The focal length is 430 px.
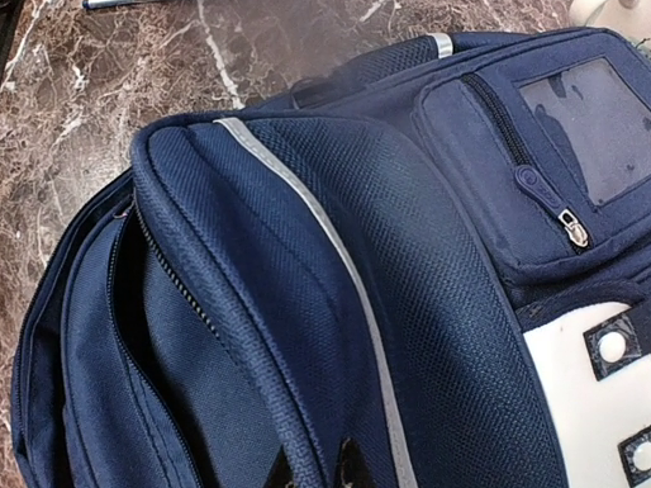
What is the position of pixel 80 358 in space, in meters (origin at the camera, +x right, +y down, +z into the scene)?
(-0.104, 0.049, 0.160)

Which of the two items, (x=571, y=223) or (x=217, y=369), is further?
(x=571, y=223)

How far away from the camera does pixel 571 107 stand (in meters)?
0.21

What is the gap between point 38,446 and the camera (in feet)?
0.50

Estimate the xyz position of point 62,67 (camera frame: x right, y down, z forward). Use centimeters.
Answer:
(-21.9, -14.7, 29.7)

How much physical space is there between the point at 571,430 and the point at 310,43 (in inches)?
12.27

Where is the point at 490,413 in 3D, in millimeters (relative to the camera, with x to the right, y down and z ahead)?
(68, 70, 161)

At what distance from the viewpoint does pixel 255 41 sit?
31.4 cm

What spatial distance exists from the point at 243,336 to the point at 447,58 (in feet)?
0.69

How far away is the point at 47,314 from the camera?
0.571 feet

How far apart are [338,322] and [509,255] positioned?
10.7cm

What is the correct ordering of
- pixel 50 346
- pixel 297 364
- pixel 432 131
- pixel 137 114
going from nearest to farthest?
pixel 297 364 < pixel 50 346 < pixel 432 131 < pixel 137 114

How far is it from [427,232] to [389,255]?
19 mm

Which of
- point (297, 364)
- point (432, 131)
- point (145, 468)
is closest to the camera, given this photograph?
point (297, 364)

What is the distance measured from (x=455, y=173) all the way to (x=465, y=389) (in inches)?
3.89

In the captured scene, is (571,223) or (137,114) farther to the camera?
(137,114)

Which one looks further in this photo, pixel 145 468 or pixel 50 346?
pixel 50 346

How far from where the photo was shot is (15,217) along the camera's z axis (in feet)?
0.85

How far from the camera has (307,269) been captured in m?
0.11

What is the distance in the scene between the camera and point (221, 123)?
0.14 m

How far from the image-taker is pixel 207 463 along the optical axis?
152mm

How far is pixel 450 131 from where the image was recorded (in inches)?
8.19

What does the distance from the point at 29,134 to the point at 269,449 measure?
29.2cm
